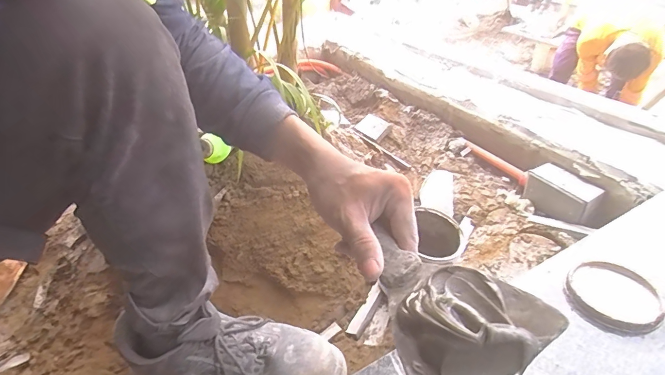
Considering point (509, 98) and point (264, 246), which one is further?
point (509, 98)

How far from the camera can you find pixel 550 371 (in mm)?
361

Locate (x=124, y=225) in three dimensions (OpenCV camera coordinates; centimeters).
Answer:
(-17.3, 3.1, 30.4)

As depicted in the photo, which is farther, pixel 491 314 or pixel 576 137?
pixel 576 137

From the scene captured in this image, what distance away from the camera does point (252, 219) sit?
2.082ft

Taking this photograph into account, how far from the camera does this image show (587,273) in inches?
17.97

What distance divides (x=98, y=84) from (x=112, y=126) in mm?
30

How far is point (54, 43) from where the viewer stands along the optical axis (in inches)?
8.50

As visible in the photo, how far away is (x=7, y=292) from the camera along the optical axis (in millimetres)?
668

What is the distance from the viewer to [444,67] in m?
1.156

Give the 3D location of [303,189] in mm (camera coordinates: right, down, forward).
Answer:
(-52, 4, 672)

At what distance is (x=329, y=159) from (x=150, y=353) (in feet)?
1.053

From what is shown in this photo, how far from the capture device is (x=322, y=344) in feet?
1.602

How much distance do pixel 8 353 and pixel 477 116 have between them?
3.391ft

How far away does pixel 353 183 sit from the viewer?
313mm

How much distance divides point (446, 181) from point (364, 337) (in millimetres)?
450

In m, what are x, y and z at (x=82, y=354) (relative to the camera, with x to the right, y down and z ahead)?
(-0.400, 0.267, 0.580)

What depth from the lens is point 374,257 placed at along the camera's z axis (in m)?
0.283

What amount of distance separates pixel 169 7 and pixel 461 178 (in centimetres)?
71.7

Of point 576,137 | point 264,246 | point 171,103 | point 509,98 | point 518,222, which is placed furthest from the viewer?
point 509,98

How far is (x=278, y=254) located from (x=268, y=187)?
122 mm

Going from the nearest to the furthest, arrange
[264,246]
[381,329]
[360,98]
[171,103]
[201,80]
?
1. [171,103]
2. [201,80]
3. [381,329]
4. [264,246]
5. [360,98]

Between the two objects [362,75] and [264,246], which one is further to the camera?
[362,75]
